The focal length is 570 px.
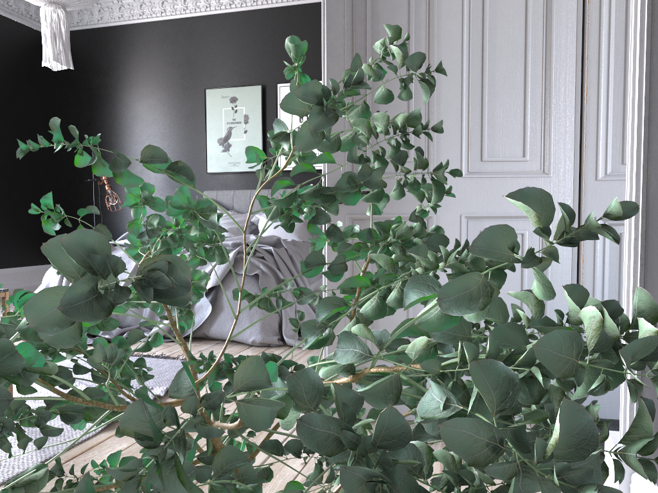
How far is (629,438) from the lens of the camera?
330 millimetres

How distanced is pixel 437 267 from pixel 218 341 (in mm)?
3867

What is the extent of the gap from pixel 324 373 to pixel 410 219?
45 centimetres

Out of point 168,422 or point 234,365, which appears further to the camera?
point 234,365

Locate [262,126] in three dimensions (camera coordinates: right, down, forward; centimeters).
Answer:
(-82, -163, 705)

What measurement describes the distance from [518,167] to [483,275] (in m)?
2.23

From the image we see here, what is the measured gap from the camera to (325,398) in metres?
0.69

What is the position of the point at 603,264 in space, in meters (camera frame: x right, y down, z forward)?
(1.18, 0.03, 2.45)

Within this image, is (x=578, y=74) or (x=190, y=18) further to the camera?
(x=190, y=18)

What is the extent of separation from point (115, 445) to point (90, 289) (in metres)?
2.16

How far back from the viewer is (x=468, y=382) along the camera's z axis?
86 centimetres

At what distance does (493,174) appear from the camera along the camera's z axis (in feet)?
7.96

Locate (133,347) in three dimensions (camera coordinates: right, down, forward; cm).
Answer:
(-138, 63, 402)

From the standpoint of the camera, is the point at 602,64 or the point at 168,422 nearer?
the point at 168,422

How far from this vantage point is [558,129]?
2403 millimetres

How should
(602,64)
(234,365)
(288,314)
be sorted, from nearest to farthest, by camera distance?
(602,64) < (234,365) < (288,314)

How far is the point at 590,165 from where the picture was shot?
243cm

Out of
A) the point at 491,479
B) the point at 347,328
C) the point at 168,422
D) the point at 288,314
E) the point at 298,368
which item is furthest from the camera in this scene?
the point at 288,314

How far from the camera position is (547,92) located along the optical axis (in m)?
2.41

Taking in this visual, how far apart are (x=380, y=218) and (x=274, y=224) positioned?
13.1 ft

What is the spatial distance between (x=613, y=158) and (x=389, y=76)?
103cm

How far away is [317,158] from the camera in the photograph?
2.12 ft

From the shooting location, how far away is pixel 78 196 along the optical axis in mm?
7909
